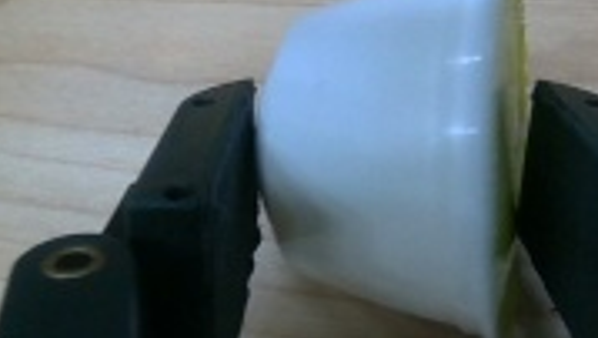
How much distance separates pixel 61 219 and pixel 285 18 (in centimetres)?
5.6

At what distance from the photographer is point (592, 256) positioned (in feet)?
0.252

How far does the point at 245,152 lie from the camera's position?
0.089 m

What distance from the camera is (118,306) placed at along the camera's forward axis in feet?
0.207

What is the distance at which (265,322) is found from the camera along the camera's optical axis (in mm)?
117

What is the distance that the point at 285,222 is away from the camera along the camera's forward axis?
91 mm

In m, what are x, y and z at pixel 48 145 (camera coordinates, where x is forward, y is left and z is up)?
(0.137, 0.047, 0.005)

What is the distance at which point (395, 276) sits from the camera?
8.4 centimetres

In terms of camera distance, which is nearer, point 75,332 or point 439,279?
point 75,332

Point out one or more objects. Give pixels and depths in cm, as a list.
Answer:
- white capsule (399, 162): 7.9 cm

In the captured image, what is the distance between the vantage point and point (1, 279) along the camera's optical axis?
12.6 cm

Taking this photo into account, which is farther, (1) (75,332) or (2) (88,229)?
(2) (88,229)

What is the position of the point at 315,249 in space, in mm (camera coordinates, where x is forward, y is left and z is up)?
(90, -2, -10)

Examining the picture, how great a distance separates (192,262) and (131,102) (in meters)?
0.073

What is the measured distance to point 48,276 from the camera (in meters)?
0.067

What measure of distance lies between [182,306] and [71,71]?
0.276 feet

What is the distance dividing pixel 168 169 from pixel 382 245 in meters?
0.026
